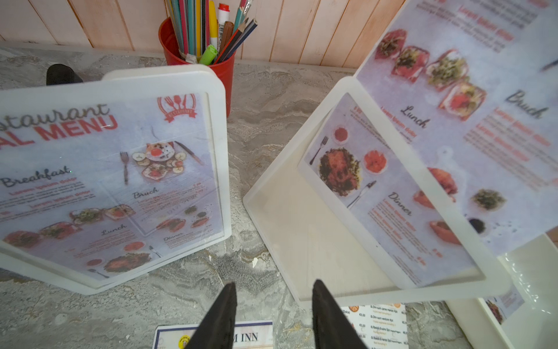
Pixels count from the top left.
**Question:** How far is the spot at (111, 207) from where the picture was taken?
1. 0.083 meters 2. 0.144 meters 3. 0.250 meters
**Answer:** 2

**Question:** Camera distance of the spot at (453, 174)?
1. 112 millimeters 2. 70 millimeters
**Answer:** 1

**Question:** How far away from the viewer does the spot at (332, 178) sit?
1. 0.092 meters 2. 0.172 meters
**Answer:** 2

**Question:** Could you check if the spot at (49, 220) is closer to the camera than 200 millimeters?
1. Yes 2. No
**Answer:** 1

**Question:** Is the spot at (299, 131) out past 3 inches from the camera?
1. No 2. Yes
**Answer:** 2

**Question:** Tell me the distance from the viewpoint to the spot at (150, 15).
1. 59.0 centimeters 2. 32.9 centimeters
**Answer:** 2

